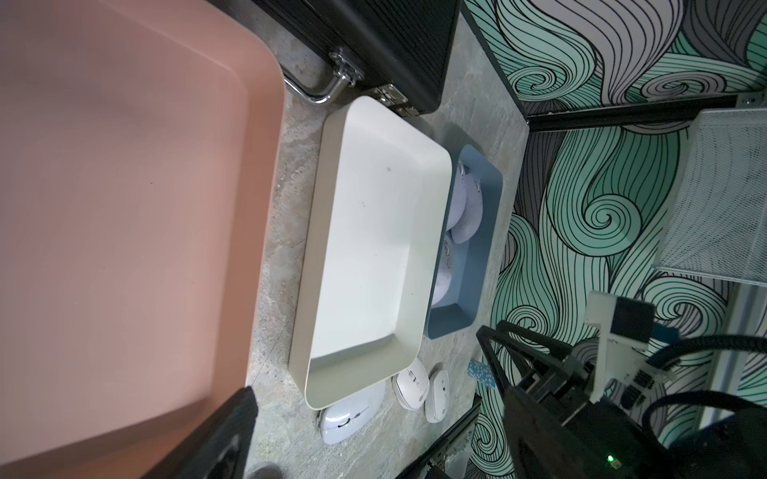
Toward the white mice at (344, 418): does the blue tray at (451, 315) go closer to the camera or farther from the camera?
closer
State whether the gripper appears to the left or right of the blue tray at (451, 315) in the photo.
left
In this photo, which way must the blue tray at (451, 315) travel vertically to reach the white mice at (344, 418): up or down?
down
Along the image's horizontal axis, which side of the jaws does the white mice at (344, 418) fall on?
left
